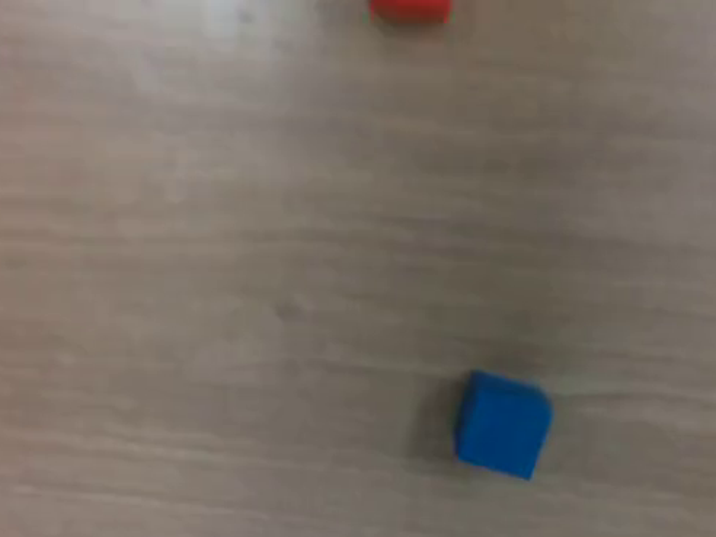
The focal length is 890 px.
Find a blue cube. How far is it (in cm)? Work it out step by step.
Location: (505, 415)
Endpoints: (490, 467), (516, 381)
Apparent size = √((516 - 490)² + (467 - 381)²) = 90 px
Actual size ≈ 3.1 cm
Depth = focal length · actual size / apparent size = 890 · 3.1 / 90 = 30.7 cm
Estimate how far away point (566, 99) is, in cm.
28.9
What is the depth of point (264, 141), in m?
0.293
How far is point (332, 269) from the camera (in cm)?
30.1
